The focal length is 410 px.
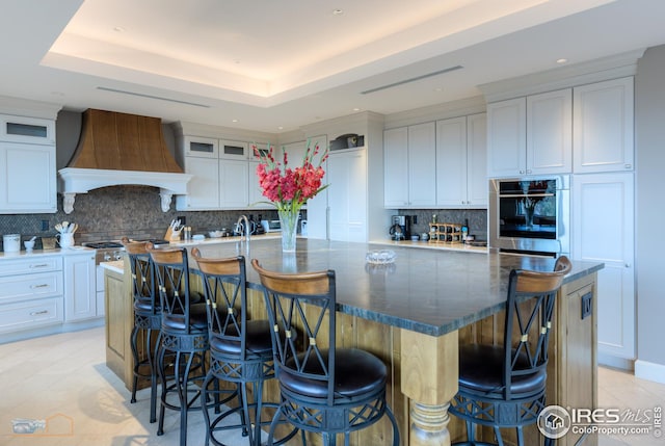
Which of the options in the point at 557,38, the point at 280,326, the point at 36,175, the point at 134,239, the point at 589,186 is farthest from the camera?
the point at 134,239

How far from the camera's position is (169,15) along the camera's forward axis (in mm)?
3264

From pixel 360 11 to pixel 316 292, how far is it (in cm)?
270

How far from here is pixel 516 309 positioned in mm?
1424

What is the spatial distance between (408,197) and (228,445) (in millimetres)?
3622

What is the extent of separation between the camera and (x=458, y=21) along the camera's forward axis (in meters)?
3.19

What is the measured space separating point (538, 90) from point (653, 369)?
246 centimetres

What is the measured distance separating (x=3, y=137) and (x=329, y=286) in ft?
15.1

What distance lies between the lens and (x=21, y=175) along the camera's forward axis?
4.36 metres

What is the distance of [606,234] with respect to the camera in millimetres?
3361

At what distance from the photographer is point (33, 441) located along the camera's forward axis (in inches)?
92.8

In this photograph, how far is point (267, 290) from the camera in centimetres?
156

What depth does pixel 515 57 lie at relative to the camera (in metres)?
3.25

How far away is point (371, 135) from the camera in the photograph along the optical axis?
528 cm

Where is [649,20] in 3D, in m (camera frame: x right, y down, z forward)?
(2.04, -1.30, 2.62)

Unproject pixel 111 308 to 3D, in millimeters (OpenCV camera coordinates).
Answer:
(-1793, 692, 3318)

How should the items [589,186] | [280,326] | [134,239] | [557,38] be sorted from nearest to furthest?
[280,326], [557,38], [589,186], [134,239]

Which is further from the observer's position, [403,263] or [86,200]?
[86,200]

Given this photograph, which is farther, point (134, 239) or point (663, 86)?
point (134, 239)

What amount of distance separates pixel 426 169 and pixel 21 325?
4.69 m

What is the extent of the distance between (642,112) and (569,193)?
788 mm

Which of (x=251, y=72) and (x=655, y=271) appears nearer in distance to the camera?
(x=655, y=271)

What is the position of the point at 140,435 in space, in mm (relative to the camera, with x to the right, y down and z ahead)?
(-1135, 1255, 2420)
